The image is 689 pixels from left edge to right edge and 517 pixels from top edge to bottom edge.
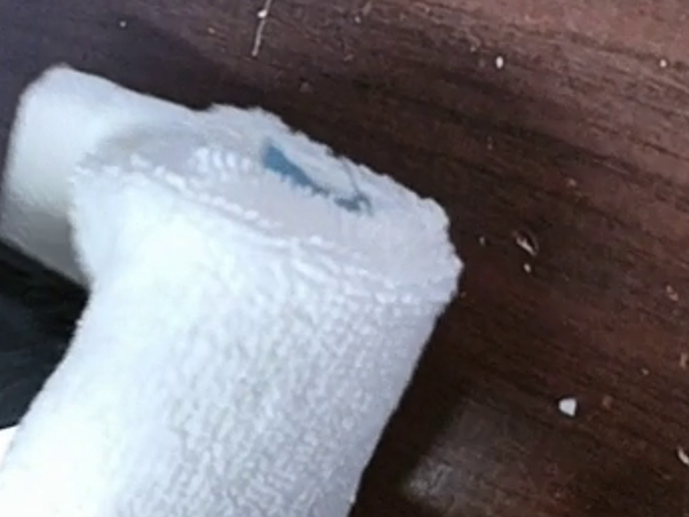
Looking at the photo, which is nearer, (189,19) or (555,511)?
(555,511)

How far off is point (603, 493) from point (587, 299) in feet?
0.109

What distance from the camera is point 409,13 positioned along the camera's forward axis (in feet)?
0.369

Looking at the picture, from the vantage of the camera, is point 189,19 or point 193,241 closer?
point 193,241

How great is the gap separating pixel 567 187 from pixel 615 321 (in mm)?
23

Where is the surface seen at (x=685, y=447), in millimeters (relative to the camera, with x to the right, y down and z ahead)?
(56, 31, 100)

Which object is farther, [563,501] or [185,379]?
[563,501]

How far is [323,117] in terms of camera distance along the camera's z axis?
0.120 meters

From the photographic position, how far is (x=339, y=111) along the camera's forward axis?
119mm

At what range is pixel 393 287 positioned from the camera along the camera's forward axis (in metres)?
0.087

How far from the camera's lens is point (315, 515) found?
9.5 cm

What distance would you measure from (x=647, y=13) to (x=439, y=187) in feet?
0.150

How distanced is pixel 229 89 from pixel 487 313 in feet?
0.209

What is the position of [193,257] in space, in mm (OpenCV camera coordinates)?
(-18, 0, 81)

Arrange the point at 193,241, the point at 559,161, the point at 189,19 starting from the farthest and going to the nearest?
the point at 189,19
the point at 559,161
the point at 193,241

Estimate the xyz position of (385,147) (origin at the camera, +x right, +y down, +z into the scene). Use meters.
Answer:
(0.007, -0.019, 0.116)

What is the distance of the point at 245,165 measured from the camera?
90 millimetres

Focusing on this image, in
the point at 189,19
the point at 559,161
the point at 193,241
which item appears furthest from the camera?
the point at 189,19

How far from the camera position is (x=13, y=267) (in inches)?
4.18

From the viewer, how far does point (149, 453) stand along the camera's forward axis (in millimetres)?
83

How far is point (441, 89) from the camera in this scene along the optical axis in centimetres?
11.2

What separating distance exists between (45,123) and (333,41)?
55 mm

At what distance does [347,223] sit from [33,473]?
55 mm
